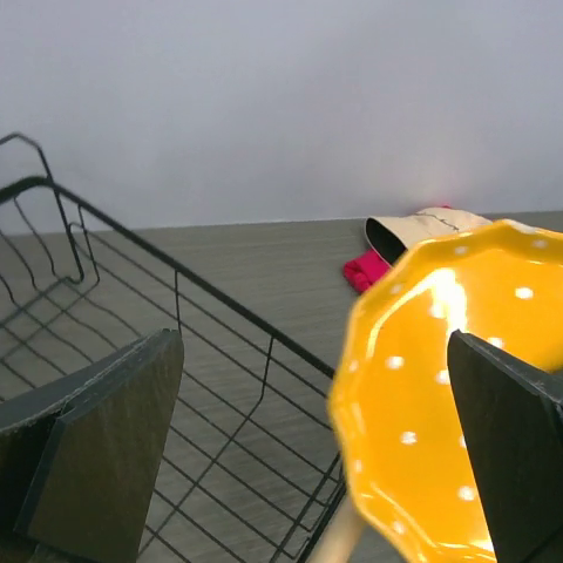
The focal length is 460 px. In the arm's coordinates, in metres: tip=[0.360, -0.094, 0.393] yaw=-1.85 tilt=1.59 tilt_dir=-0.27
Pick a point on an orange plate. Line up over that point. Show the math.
Orange plate: pixel (543, 293)
Where the gripper would land: (231, 562)
Offset right in the image ≈ 0.141 m
Offset up in the image ≈ 0.080 m
Image right, in the arm's axes = (cos(yaw), sin(yaw)) = (cos(-1.85), sin(-1.85)) = (-0.276, -0.961)
Image up, in the arm's axes = (-sin(yaw), cos(yaw)) = (0.961, -0.276)
Move = offset right × image right + offset up × image up = 0.141 × (-0.276, -0.961) + 0.080 × (0.961, -0.276) = (0.038, -0.158) m
New position = tip + move = (0.360, -0.094) + (0.038, -0.158) = (0.398, -0.252) m
Distance to move = √(0.038² + (-0.158)²) = 0.163 m
Lined up before moving (within 0.02 m)? 0.163 ≥ 0.02, so no
